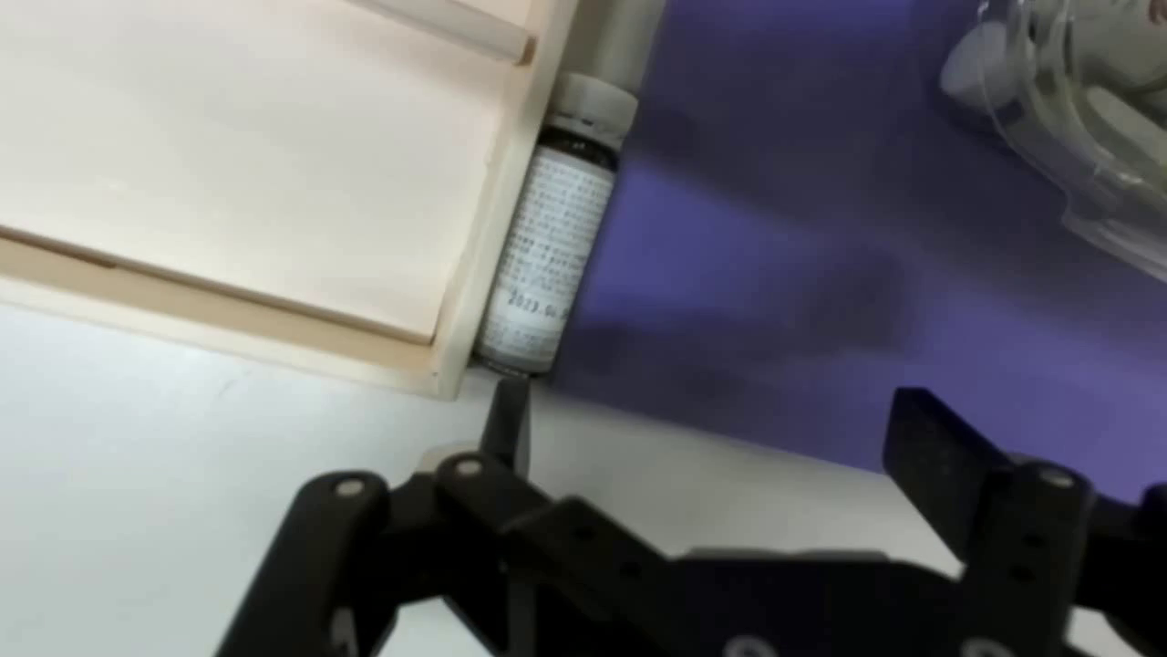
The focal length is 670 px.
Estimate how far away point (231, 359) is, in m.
0.181
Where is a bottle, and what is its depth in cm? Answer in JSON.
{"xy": [565, 194], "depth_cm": 17.0}
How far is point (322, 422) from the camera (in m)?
0.191
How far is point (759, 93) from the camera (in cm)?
19.6
